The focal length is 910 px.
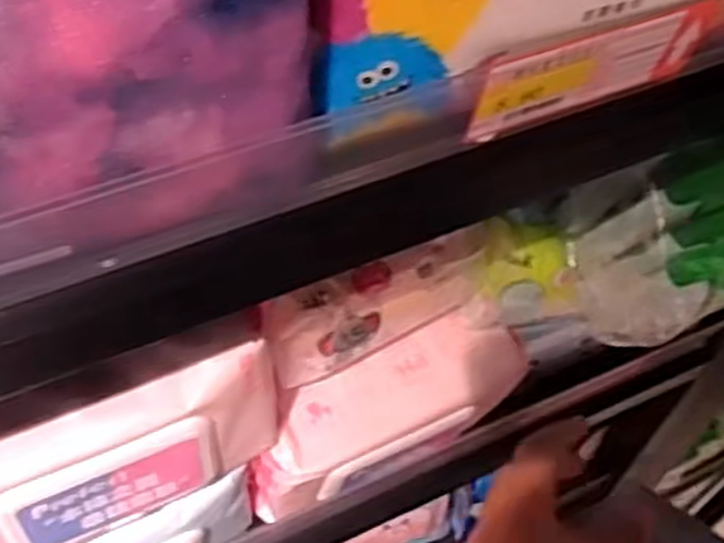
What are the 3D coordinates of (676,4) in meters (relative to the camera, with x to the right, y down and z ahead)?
(0.105, -0.090, 0.308)

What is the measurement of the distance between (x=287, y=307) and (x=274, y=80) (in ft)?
0.650

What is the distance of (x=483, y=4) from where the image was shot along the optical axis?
0.888 feet

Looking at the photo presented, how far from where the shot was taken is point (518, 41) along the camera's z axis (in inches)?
11.34

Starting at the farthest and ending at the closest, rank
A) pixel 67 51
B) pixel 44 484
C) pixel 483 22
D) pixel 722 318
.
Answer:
1. pixel 722 318
2. pixel 44 484
3. pixel 483 22
4. pixel 67 51

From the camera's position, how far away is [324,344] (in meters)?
0.446

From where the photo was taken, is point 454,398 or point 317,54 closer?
point 317,54

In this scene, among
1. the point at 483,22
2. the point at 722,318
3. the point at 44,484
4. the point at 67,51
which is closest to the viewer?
the point at 67,51

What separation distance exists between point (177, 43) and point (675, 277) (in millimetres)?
274

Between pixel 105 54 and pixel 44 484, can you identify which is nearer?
pixel 105 54

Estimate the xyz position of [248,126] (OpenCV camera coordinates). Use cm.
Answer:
(-3.2, -4.1, 25.4)

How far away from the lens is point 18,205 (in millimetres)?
233

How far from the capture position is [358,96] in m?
0.287

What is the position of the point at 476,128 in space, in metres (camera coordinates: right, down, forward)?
(0.039, -0.049, 0.310)

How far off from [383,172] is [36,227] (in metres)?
0.118

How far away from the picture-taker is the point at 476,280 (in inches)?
18.77

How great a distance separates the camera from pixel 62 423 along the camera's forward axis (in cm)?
36.3

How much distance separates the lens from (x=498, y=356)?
1.675 feet

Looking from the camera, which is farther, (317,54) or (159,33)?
(317,54)

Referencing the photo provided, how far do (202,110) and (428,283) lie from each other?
0.778 feet

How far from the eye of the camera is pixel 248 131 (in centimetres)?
25.5

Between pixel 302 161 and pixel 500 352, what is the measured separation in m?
0.258
